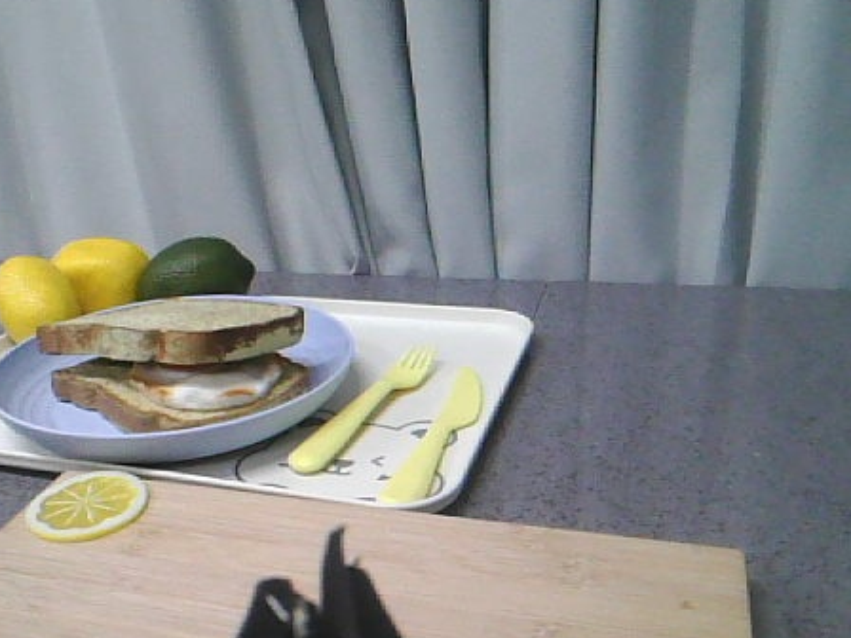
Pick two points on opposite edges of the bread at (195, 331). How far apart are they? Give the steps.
Physical span ≈ 16.2 cm
Edge pixels: (38, 331), (302, 331)
Span in pixels = 302 - 38 = 264 px
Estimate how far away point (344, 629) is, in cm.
9.6
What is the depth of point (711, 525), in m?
0.43
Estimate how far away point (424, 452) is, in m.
0.50
